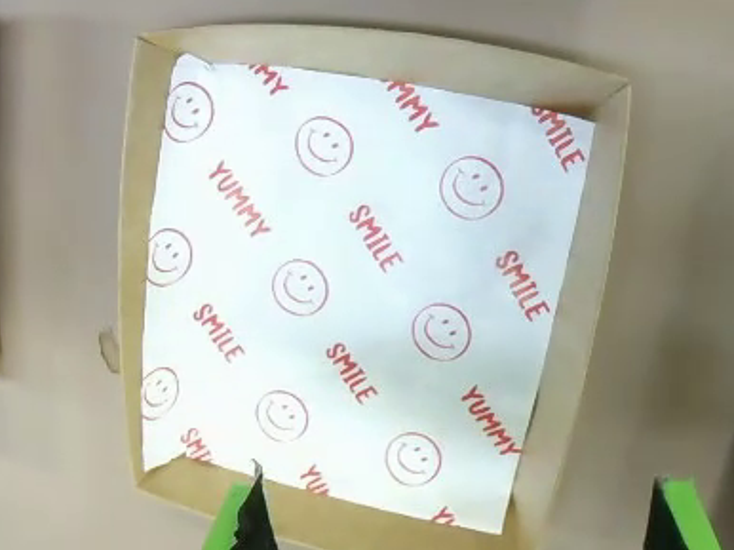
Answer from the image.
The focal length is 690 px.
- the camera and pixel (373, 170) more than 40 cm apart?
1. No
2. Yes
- 1
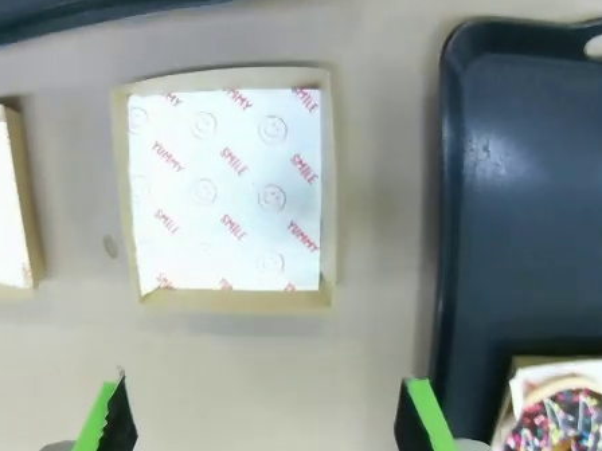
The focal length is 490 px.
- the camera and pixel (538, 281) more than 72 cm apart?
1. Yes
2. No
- 2
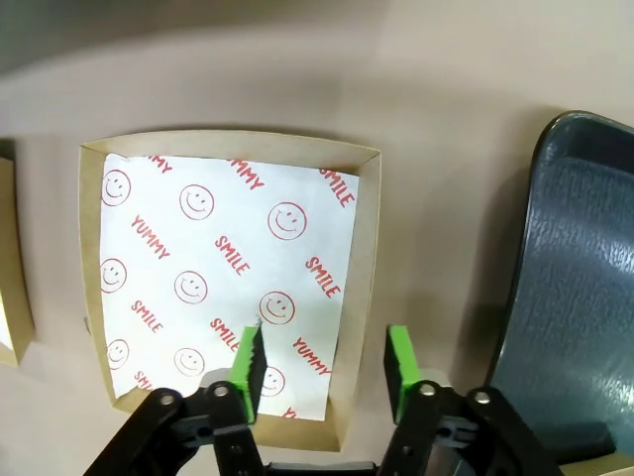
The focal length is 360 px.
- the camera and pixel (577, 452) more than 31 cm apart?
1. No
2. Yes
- 1
